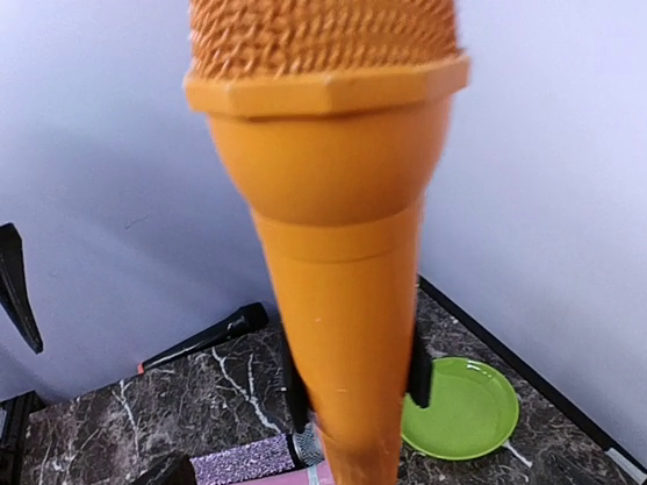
Input: If this photo were flipped upside down, would the purple glitter microphone @ (285, 453) appear below the orange microphone @ (323, 95)?
Output: No
Input: A horizontal line sweeps down the photo from the top edge. Which of the orange microphone @ (323, 95) or the purple glitter microphone @ (285, 453) does it touch first?
Output: The orange microphone
Input: Taking the purple glitter microphone @ (285, 453) as zero, is the gripper's sideways error toward the camera's left or right?
Output: Right
